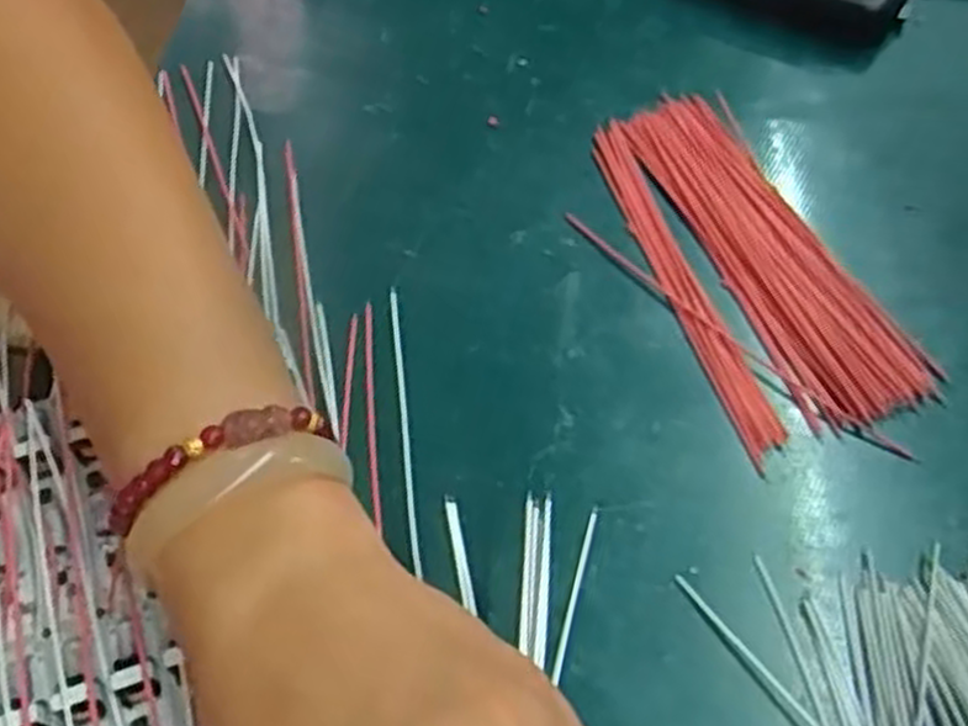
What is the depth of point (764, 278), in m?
0.343
